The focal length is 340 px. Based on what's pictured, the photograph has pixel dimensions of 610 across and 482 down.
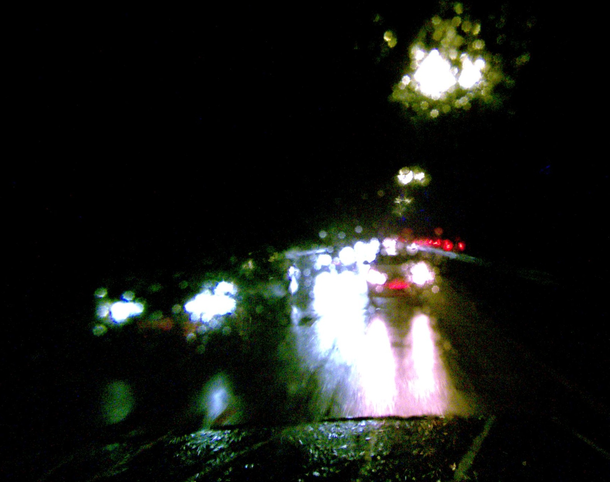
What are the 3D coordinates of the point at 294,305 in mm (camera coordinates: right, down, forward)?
(-263, 1757, 9653)

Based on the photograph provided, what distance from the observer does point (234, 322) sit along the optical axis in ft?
19.6

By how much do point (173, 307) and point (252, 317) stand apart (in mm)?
1455

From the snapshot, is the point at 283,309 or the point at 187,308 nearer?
the point at 187,308

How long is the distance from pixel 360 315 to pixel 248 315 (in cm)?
272

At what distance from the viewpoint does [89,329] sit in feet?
29.3

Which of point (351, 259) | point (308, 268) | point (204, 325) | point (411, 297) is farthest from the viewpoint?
point (308, 268)

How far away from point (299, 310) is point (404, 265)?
2.96m

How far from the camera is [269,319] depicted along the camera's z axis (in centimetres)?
812

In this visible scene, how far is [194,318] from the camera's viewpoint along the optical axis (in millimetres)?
5463

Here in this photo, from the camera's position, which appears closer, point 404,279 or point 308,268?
point 404,279

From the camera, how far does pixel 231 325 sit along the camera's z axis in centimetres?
575

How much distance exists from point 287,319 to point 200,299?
9.54 feet

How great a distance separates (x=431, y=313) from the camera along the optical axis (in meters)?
7.19

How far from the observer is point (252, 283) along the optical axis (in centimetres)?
678

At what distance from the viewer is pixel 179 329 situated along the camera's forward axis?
540cm

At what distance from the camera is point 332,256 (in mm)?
19871

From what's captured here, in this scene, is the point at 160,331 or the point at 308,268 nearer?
the point at 160,331

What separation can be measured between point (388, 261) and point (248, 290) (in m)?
3.46

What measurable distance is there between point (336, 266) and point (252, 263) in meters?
12.6

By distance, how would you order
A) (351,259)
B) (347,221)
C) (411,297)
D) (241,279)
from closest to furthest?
(241,279) < (411,297) < (351,259) < (347,221)

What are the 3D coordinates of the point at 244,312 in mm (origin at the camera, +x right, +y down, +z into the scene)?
(-999, 1213, 6150)

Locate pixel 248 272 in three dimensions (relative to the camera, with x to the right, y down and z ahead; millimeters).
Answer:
(-1070, 611, 7084)
